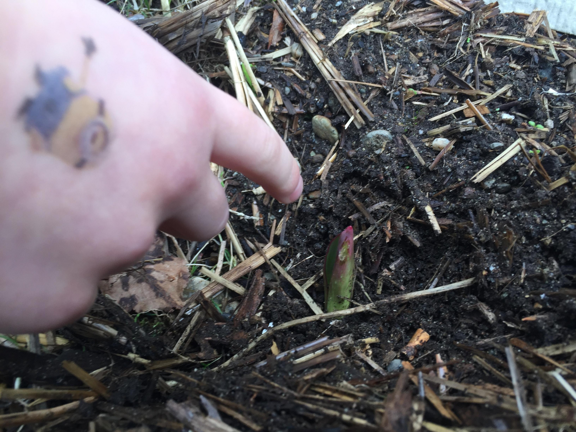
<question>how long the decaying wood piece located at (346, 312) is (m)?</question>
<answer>0.137 m.</answer>
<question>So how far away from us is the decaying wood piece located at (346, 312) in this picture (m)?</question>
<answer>0.235 m.</answer>
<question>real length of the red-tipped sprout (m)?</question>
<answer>0.043 m.</answer>
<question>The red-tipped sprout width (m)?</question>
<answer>0.015 m.</answer>
